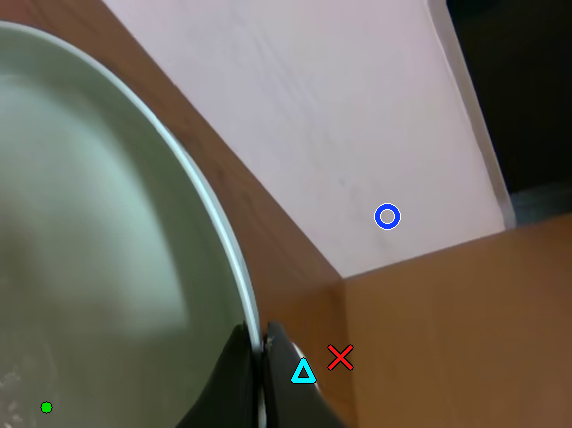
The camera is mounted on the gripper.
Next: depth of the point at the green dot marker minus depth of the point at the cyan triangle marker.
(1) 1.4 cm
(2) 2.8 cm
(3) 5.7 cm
(3) 5.7 cm
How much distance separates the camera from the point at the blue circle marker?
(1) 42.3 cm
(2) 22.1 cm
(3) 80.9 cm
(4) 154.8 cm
(3) 80.9 cm
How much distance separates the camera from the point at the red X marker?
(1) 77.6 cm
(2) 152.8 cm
(1) 77.6 cm
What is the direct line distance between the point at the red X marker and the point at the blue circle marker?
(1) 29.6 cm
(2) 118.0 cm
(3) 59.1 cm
(1) 29.6 cm
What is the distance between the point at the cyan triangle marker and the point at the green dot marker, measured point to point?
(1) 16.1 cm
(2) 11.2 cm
(2) 11.2 cm
